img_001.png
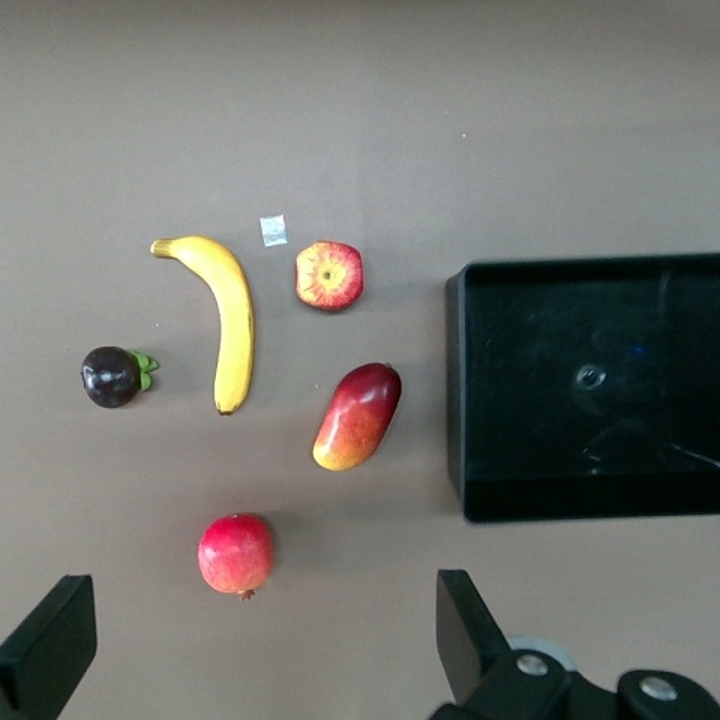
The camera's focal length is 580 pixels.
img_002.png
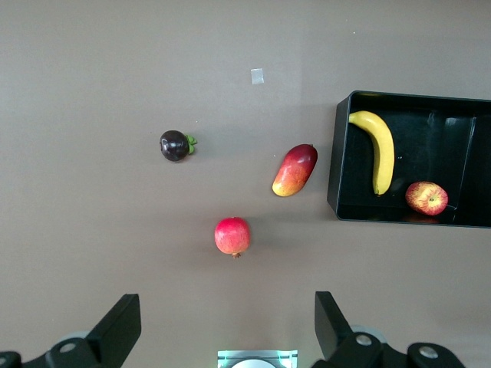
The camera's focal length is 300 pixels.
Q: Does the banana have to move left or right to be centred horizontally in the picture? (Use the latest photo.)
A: Left.
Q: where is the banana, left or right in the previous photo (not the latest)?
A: Left.
